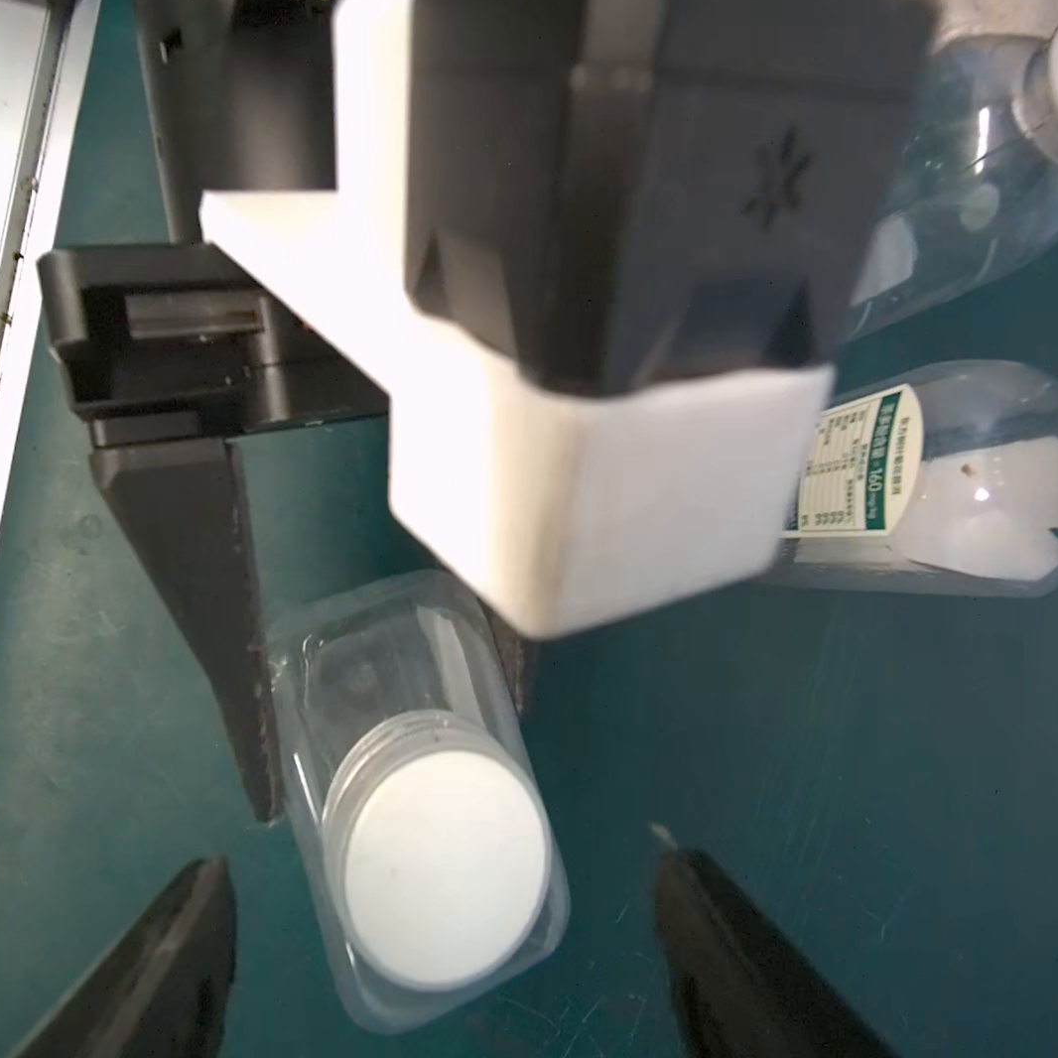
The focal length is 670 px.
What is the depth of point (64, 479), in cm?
26.6
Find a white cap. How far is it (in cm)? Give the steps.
Position in the image: (449, 841)
Endpoints: (345, 846), (545, 893)
Size in pixels = √((545 − 345)² + (893 − 846)²) = 205 px
Physical size ≈ 3.7 cm
Depth = focal length × physical size / size in pixels = 670 × 3.7 / 205 = 12.1 cm
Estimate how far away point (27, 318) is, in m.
0.269
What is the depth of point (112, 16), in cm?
28.5
